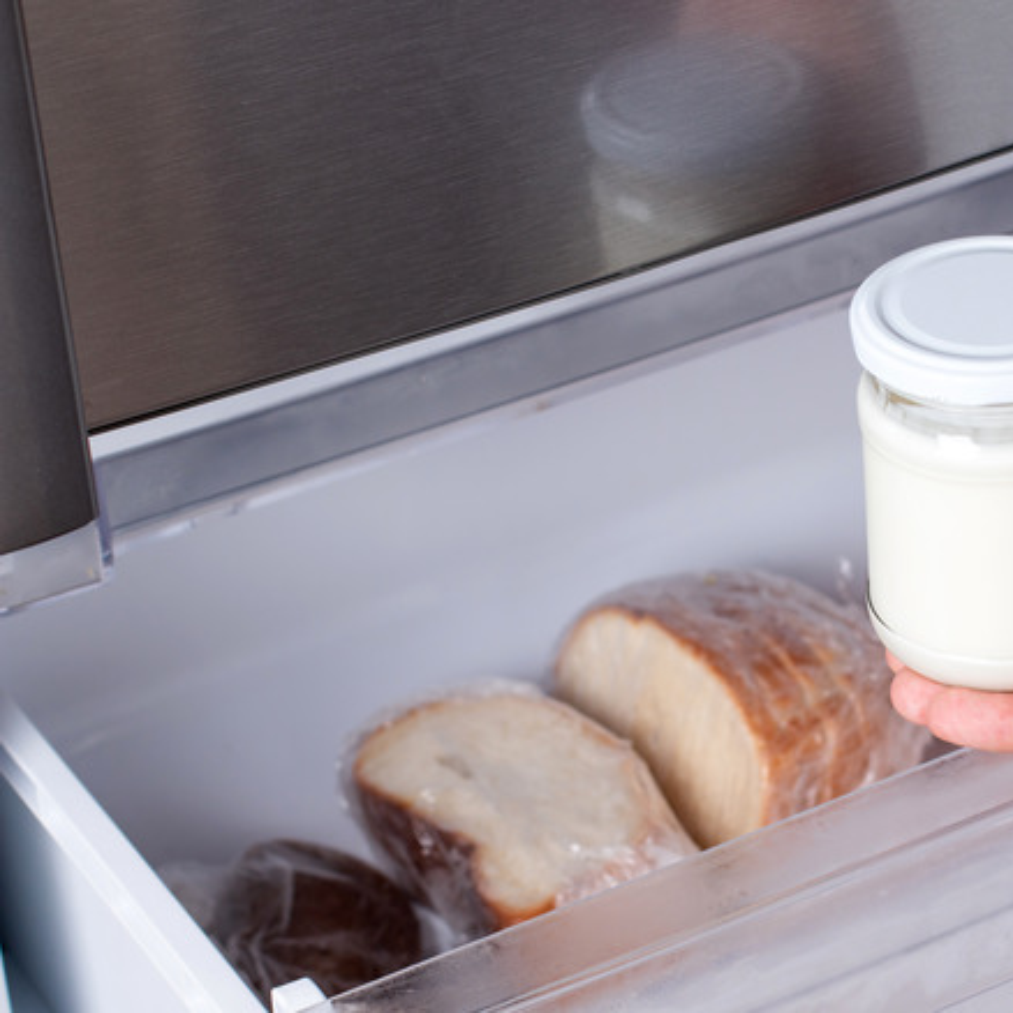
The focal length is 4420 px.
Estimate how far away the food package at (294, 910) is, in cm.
114.9
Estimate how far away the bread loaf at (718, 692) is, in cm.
117.9
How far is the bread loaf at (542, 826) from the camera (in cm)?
115.2
